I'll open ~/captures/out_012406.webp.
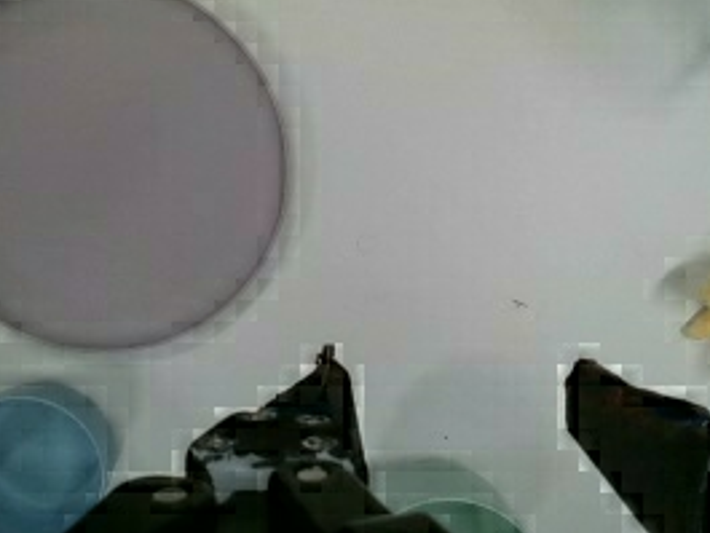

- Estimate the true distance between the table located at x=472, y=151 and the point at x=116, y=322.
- 241 mm
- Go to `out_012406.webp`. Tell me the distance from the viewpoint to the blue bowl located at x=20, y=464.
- 488 mm
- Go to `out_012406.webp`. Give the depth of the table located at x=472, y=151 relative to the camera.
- 515 mm
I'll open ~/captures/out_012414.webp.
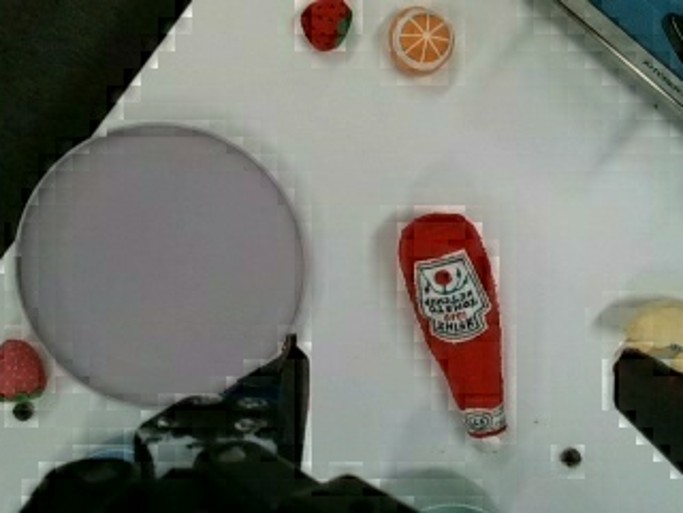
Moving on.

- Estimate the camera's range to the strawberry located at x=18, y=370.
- 516 mm
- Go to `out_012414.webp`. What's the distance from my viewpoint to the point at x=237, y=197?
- 521 mm
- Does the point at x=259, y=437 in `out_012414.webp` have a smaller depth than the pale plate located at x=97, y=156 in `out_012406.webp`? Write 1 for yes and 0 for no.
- 1
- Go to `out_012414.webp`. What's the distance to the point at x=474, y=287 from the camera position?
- 479 mm
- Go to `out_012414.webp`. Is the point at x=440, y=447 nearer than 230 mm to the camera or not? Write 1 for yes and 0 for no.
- 0
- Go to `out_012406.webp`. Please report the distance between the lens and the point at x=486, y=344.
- 510 mm
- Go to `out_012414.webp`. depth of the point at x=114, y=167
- 518 mm
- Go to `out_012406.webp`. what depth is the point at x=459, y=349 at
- 509 mm
